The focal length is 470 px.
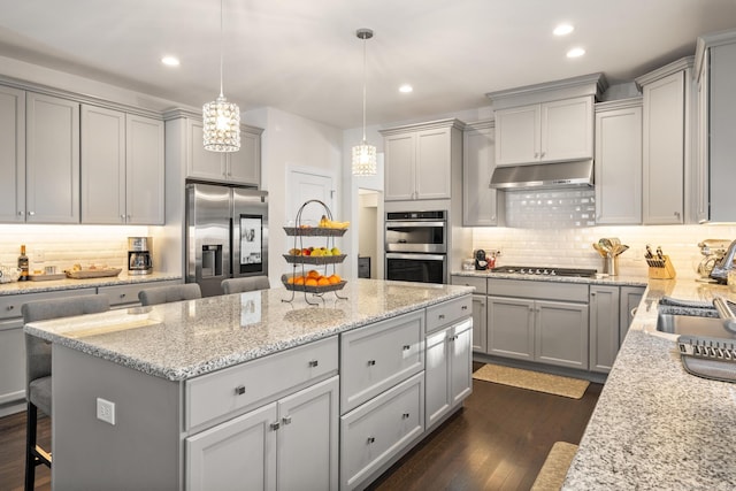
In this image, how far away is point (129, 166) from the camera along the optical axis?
14.0 feet

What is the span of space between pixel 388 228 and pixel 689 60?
9.95 feet

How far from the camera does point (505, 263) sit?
5.11 meters

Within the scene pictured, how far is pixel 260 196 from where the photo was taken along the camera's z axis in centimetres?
495

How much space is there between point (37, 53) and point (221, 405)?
3.59 m

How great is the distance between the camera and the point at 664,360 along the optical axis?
1496 millimetres

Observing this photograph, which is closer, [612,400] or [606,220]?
[612,400]

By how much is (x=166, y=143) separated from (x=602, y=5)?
12.6 ft

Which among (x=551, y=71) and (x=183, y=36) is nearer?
(x=183, y=36)

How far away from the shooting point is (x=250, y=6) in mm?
2887

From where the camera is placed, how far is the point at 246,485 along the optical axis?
5.32 ft

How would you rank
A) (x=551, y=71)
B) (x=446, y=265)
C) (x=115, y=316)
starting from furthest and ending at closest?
(x=446, y=265), (x=551, y=71), (x=115, y=316)

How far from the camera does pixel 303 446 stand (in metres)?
1.86

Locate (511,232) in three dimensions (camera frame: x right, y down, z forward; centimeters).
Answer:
(156, -14, 507)

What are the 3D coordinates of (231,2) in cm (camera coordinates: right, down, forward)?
(-83, -148, 285)

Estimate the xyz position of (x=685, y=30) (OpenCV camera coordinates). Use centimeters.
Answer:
(219, -148, 321)

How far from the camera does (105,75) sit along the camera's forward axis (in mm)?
4121

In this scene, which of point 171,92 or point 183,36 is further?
point 171,92

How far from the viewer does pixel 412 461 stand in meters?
2.63

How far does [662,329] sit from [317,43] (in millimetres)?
2871

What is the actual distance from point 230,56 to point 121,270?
2195mm

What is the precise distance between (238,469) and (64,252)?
3467mm

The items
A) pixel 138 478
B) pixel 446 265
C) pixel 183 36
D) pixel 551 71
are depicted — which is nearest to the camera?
pixel 138 478
